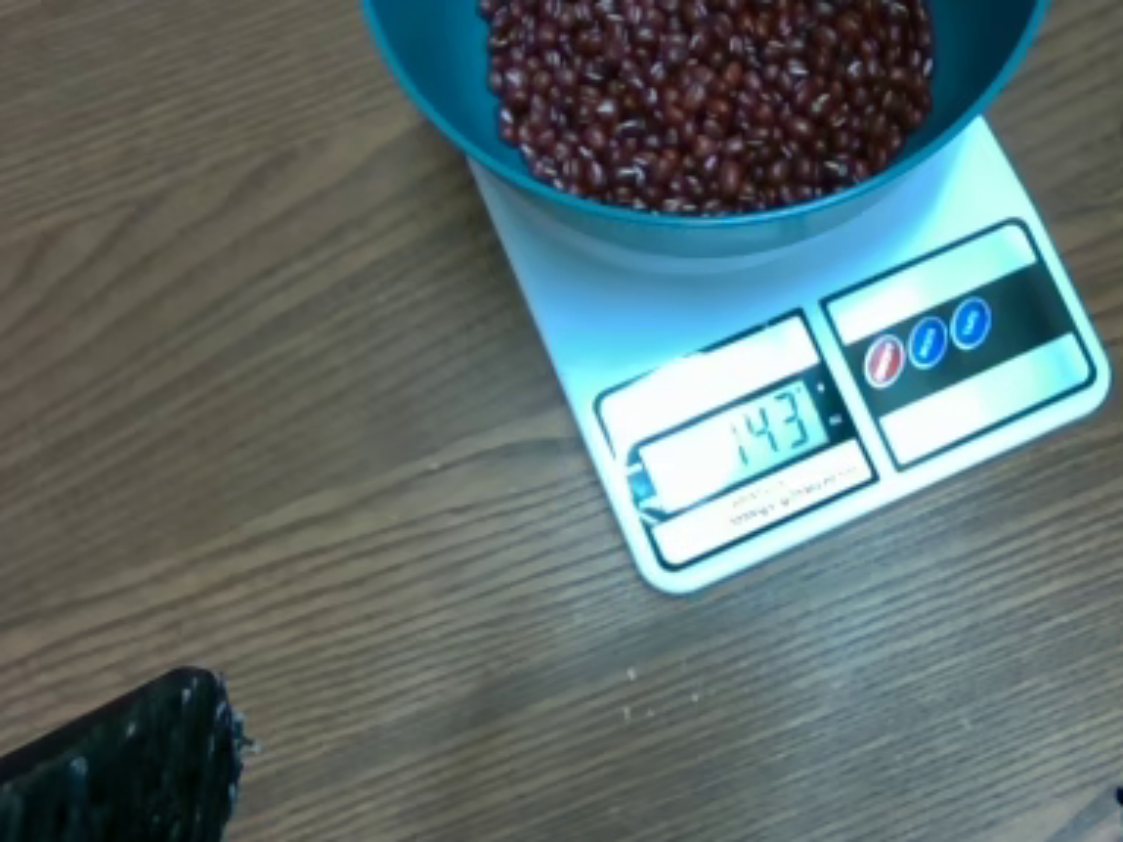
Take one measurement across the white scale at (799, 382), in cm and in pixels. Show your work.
Physical span ≈ 15.1 cm
Edge pixels: (564, 386), (1024, 194)
Span in the image = √((1024 - 564)² + (386 - 194)²) = 498 px
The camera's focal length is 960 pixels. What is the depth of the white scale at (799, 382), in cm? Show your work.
Distance = focal length × physical span / span in the image = 960 × 15.1 / 498 = 29.1 cm
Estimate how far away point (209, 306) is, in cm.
30.9
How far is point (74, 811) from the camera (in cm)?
7.2
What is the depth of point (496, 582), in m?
0.287
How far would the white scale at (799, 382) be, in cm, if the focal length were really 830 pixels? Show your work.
Distance = focal length × physical span / span in the image = 830 × 15.1 / 498 = 25.2 cm
